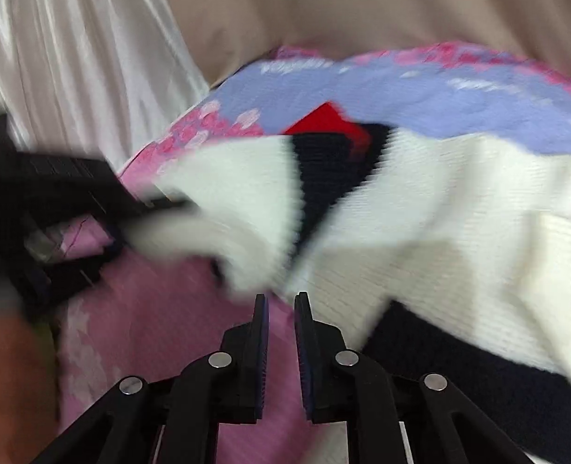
**Question:** How far off is the spot at column 476, row 169 from whoever took this picture? (Unit: cm)
**Answer:** ~15.7 centimetres

**Question:** How far does the camera sit from the spot at column 295, row 259? (Unit: cm)
**Answer:** ~18.0 centimetres

**Question:** Estimate the distance from the camera to the spot at column 357, row 108. (Unit: cm)
**Answer:** ~26.6 centimetres

**Question:** Camera-to-spot at column 53, row 76 range? (Unit: cm)
**Answer:** ~26.3 centimetres

**Question:** Find the real distance, not the image one, between the spot at column 357, row 108 and the spot at column 324, row 359. (Unit: cm)
**Answer:** ~25.2 centimetres

**Question:** From this vantage point, how far off is the spot at column 111, row 202? (Unit: cm)
**Answer:** ~12.9 centimetres

**Question:** Depth estimate for the spot at column 250, row 361, please. (Unit: cm)
**Answer:** ~8.2 centimetres

**Question:** Camera-to-spot at column 324, row 359 range? (Unit: cm)
**Answer:** ~8.1 centimetres

